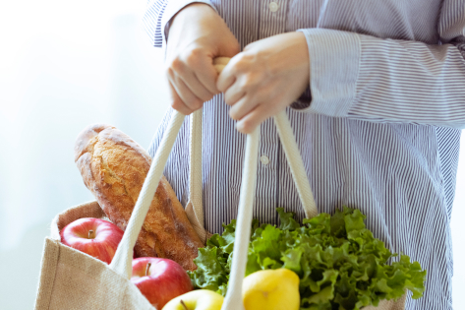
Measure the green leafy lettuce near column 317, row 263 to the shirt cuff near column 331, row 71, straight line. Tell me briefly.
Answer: ~232 millimetres
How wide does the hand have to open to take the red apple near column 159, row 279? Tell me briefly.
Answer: roughly 80 millimetres
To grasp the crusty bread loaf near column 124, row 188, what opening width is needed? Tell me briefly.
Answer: About 99 millimetres across.
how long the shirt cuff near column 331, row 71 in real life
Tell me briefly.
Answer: Best guess, 104 millimetres.
